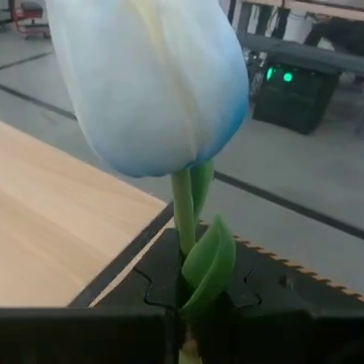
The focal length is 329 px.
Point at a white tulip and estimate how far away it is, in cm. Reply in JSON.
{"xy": [155, 81], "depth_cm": 7.2}
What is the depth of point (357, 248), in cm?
165.7
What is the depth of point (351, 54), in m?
2.342
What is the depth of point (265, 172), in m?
2.123
